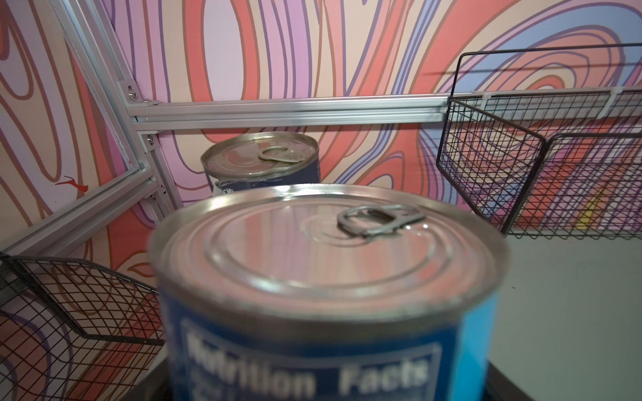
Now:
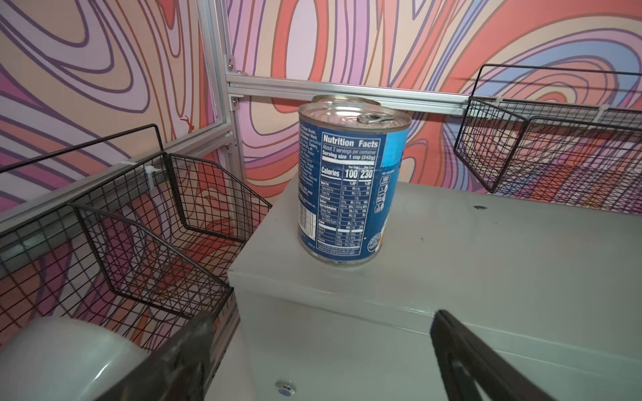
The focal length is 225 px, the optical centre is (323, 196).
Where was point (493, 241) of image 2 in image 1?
[519, 334]
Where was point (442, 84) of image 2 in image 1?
[412, 83]
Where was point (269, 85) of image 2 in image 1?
[191, 114]
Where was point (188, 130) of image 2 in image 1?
[77, 194]
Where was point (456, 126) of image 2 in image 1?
[436, 132]
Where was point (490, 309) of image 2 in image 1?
out of view
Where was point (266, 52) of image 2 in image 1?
[179, 71]
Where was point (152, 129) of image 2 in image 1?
out of view
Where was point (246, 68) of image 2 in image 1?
[157, 94]
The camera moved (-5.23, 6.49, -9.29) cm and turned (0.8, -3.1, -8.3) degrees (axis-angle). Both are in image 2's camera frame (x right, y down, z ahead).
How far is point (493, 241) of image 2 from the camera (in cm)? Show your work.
Match in image 1: (519, 334)
Lens distortion: small, but non-square pixels can throw off triangulation
Depth by eye ≈ 23.7 cm
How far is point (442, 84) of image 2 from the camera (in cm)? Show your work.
Match in image 1: (412, 83)
Lens distortion: small, but non-square pixels can throw off triangulation
Depth by eye ≈ 40.5 cm
